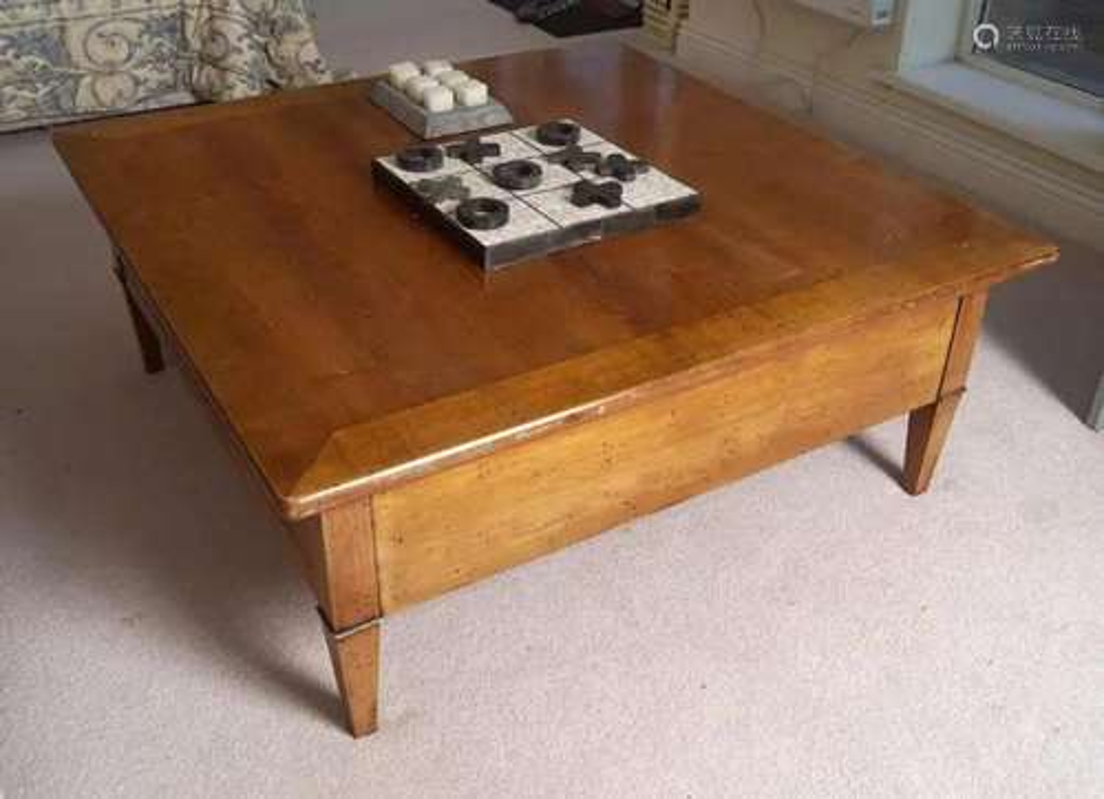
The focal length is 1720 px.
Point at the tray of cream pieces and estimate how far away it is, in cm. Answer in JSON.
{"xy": [438, 100], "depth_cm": 276.4}
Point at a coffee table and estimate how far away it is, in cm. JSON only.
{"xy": [550, 345], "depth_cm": 222.2}
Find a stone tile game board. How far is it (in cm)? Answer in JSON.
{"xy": [533, 190], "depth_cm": 252.0}
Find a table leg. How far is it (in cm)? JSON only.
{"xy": [347, 603], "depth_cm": 215.2}
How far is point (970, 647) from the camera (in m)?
2.456
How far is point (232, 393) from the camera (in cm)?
212.7
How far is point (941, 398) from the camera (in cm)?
259.8
